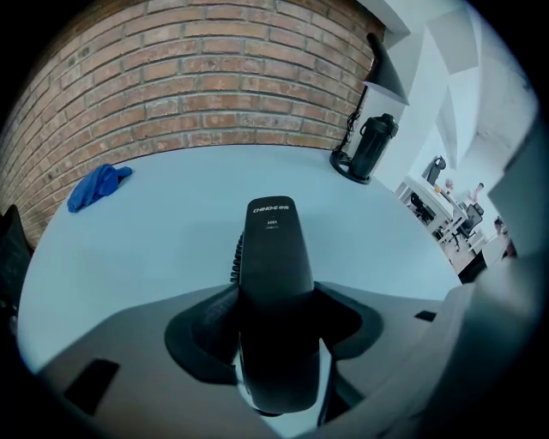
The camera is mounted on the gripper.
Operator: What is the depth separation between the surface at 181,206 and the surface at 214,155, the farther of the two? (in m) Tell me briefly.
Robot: Close to 0.137 metres.
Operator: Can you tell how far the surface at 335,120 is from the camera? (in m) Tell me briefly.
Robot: I'd estimate 0.453 metres.
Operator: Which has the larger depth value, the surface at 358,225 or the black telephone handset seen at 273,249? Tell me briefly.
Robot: The farther one is the surface at 358,225.
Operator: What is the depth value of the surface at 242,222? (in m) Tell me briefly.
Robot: About 0.207 metres from the camera.
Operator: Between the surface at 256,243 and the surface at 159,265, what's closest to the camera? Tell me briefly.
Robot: The surface at 256,243, it seems.
